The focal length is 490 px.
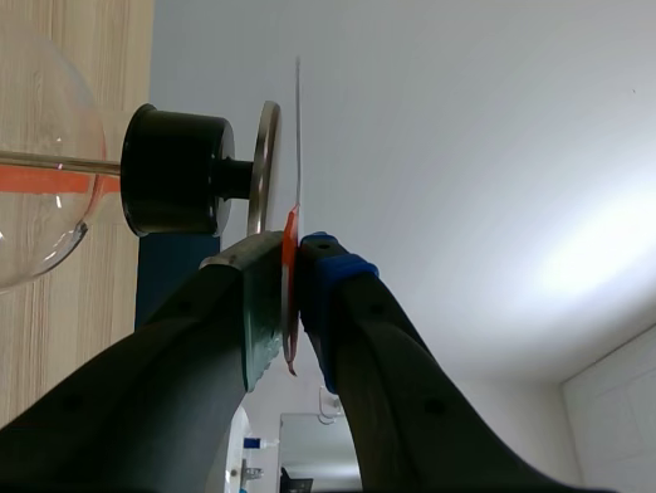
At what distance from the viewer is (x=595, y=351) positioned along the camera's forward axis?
94.10 inches

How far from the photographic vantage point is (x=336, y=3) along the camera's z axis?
0.982m

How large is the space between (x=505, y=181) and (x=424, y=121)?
1.160 ft

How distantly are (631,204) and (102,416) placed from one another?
5.704 feet

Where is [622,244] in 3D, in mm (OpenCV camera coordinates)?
(1028, -6, 1672)

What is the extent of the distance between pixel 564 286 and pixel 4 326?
196.9cm

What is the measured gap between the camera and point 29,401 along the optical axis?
325 millimetres

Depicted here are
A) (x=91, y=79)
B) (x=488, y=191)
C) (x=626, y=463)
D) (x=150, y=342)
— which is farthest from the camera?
(x=626, y=463)

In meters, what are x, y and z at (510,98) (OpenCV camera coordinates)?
(0.446, -0.360, 1.177)

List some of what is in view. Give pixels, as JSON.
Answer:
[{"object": "metal disc", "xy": [265, 166]}, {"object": "thin paddle", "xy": [298, 128]}]

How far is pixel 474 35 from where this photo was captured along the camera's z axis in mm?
1039

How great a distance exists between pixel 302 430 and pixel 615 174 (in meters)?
2.056

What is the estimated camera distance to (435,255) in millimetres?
1752

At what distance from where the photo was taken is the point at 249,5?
0.989m

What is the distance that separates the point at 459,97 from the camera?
117.7cm

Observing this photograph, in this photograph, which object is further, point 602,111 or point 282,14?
point 602,111

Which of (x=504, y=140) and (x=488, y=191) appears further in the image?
(x=488, y=191)

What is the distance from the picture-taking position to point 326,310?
3.92 inches
